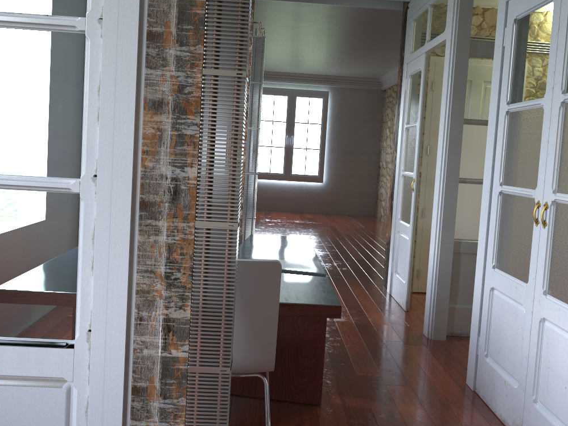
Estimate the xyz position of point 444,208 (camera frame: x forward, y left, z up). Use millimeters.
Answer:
(3602, -1149, 31)

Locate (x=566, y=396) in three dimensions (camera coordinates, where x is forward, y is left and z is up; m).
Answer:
(2.09, -1.15, -0.74)

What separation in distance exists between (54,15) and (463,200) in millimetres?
3111

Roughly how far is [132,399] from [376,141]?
1013 cm

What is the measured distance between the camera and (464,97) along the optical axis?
3.51 meters

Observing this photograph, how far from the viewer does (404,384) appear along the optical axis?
9.74 ft

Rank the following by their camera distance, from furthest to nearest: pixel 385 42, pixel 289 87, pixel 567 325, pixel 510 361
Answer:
pixel 289 87, pixel 385 42, pixel 510 361, pixel 567 325

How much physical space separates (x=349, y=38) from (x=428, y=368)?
530 centimetres

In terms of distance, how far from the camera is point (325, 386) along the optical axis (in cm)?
288

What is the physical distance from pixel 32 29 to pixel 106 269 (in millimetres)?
672

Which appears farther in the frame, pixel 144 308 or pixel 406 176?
pixel 406 176

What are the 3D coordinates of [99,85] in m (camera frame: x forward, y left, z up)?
(1.33, 0.49, 0.34)

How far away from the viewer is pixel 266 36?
7.39 metres

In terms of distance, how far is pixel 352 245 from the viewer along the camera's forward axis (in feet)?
24.2

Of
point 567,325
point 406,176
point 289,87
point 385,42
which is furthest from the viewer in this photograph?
point 289,87

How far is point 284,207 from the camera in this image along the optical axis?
1112 cm

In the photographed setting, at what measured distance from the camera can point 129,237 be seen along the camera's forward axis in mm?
1371

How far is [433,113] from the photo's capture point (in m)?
4.76

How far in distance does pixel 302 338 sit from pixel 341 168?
8670 millimetres

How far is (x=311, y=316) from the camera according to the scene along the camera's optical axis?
2.16 m

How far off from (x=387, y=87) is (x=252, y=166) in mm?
6903

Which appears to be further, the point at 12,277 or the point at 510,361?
the point at 510,361

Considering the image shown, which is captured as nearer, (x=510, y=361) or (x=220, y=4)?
(x=220, y=4)
